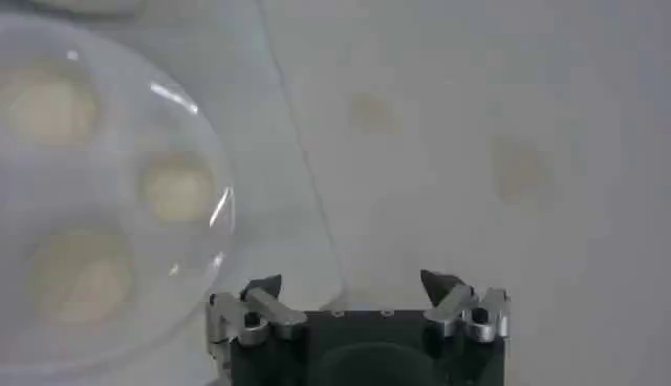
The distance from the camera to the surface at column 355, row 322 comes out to 12.5cm.
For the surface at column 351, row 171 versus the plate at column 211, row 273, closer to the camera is the plate at column 211, row 273.
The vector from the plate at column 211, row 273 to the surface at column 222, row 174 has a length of 12.7cm.
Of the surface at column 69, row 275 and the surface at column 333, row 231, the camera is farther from the surface at column 333, row 231.
